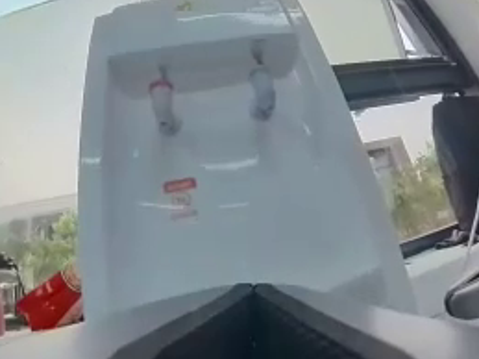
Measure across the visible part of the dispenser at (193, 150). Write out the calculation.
True size ≈ 29.0 cm
Edges: (79, 153), (361, 148)
Size in the image = √((361 - 79)² + (153 - 148)²) = 282 px
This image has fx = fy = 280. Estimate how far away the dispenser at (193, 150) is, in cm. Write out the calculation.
Depth = focal length × true size / size in the image = 280 × 29.0 / 282 = 28.8 cm
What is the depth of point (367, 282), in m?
0.23
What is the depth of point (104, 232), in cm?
23.0
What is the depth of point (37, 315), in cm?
50.7
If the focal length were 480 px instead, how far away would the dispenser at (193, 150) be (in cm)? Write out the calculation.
Depth = focal length × true size / size in the image = 480 × 29.0 / 282 = 49.4 cm
